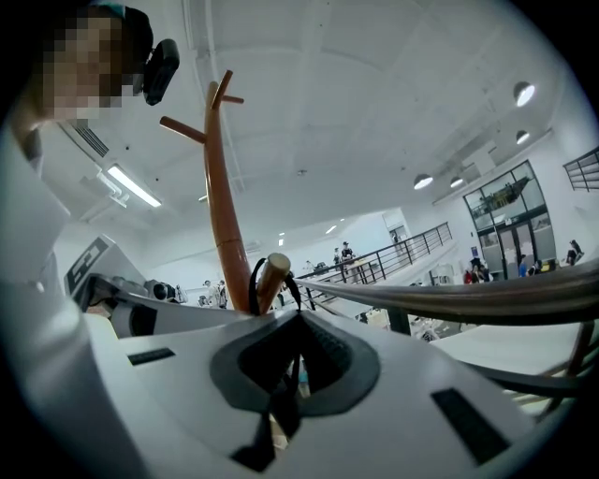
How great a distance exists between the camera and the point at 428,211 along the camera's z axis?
4.32 meters

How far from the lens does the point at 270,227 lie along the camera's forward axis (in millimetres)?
3502

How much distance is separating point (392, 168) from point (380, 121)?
71.71 inches

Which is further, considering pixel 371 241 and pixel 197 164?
pixel 371 241

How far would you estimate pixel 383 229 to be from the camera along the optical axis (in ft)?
15.30

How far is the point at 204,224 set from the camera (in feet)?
10.30

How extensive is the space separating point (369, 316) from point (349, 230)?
289.6 centimetres

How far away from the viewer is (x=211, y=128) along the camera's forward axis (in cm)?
18.2

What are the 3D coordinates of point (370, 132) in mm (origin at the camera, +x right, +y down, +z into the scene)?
(1459, -2286, 2381)

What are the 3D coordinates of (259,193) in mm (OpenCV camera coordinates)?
(-1009, -1157, 3286)

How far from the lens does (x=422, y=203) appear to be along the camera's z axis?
13.946ft

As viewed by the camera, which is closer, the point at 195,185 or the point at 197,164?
the point at 197,164

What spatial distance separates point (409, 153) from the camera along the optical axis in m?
2.94

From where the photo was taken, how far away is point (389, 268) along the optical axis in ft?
12.49

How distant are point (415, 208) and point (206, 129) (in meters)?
6.06

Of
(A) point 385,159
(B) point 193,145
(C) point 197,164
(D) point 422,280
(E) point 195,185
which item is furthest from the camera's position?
(D) point 422,280

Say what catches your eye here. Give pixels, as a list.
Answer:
- short low peg [270, 281]

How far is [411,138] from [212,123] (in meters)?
4.32
